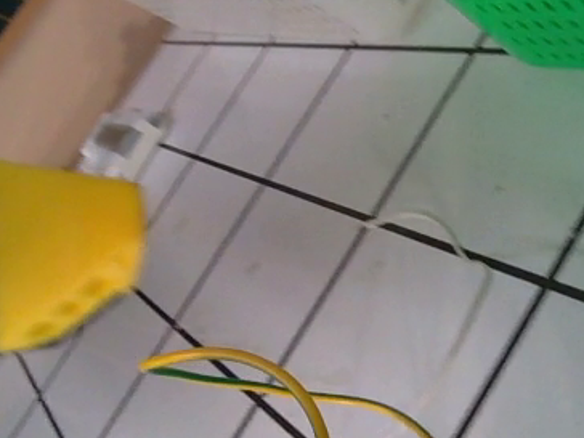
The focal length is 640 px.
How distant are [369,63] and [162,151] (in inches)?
8.06

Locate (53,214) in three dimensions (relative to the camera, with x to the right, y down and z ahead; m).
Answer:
(-0.065, -0.001, 0.175)

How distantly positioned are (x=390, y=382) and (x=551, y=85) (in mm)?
143

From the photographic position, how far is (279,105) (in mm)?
420

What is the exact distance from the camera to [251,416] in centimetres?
29.0

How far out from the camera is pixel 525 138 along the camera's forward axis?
0.26 meters

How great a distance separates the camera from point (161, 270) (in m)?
0.42

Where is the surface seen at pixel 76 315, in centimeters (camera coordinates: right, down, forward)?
(-6.3, 2.8, 18.6)

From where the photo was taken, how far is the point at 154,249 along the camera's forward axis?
17.15 inches

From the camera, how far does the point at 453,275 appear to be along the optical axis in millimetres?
253

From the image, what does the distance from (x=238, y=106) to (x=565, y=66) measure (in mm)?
251

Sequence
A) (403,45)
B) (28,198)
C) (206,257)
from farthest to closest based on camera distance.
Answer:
1. (206,257)
2. (403,45)
3. (28,198)

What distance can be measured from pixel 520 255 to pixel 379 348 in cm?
6.8

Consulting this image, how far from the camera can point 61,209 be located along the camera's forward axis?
17.4cm

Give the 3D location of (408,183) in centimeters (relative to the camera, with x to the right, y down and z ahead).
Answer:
(5.5, -1.6, 29.9)

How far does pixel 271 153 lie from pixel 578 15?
0.22m

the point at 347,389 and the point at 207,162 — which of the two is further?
the point at 207,162

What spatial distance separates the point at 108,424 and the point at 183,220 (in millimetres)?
138

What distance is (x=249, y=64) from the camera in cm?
48.2

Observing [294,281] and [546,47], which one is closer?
[546,47]

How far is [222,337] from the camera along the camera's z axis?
0.34m

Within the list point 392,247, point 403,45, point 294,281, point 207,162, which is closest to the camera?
point 392,247

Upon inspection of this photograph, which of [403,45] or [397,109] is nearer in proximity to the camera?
[397,109]
